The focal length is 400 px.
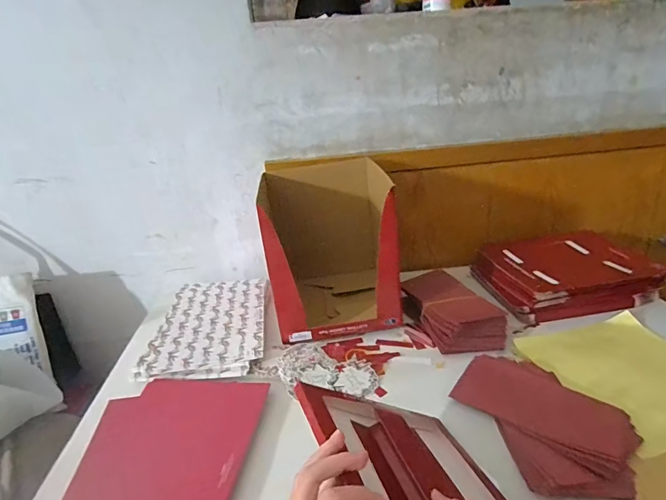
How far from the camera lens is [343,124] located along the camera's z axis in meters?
0.81

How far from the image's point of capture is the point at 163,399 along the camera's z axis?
0.55m

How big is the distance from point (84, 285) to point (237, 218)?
1.180 ft

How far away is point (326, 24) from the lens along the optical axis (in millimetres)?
759

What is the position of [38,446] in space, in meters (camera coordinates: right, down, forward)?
(-0.487, 0.324, 0.663)

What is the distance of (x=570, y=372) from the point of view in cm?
55.3

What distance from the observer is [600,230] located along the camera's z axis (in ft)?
2.98

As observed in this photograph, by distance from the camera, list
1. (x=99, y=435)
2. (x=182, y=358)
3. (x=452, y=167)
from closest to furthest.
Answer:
(x=99, y=435)
(x=182, y=358)
(x=452, y=167)

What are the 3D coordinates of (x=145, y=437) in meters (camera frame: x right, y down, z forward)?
(-0.227, 0.227, 0.485)

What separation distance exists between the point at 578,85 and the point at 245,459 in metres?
0.95

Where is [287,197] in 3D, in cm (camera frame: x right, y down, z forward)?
(-8.9, -10.2, 78.6)

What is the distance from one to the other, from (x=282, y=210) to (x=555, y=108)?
623 mm

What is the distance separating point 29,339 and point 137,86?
51.7cm

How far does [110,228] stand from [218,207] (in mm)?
236

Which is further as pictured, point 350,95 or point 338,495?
point 350,95

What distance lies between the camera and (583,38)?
817mm

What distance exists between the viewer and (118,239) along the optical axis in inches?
33.49

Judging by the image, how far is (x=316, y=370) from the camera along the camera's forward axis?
0.58 meters

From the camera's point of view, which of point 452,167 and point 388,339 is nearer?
point 388,339

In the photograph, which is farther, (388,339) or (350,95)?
(350,95)

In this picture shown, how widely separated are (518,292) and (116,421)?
2.101ft

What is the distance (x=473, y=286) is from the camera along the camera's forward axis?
0.82 m

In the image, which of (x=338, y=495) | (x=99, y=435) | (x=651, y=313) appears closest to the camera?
(x=338, y=495)
